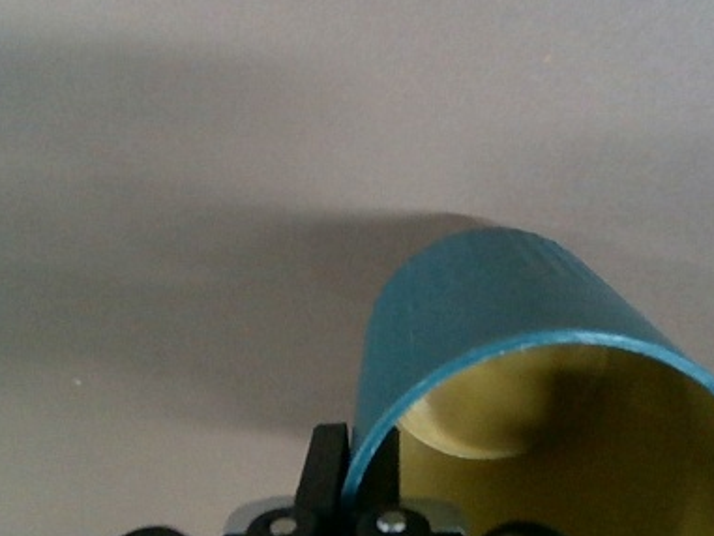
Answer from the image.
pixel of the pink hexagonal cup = not in the image
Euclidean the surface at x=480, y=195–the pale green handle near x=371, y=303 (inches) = no pale green handle visible
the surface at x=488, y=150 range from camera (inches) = 8.9
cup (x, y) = x=551, y=364
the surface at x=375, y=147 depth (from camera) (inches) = 8.9
